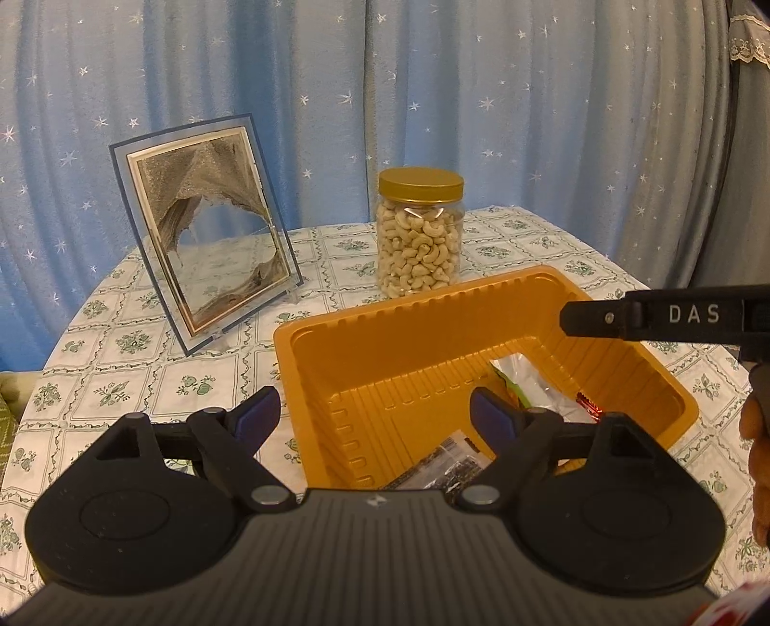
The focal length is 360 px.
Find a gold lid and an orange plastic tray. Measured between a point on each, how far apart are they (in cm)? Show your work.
Gold lid: at (421, 185), depth ≈ 34.2 cm
Orange plastic tray: at (378, 381), depth ≈ 30.5 cm
Difference in the image plane ≈ 18.9 cm
Depth difference = 34.2 − 30.5 = 3.7 cm
Straight-line distance = √(difference in the image plane² + depth difference²) = √(18.9² + 3.7²) = 19.3 cm
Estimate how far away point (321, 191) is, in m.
0.60
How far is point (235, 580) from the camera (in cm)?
3.7
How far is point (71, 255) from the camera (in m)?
0.54
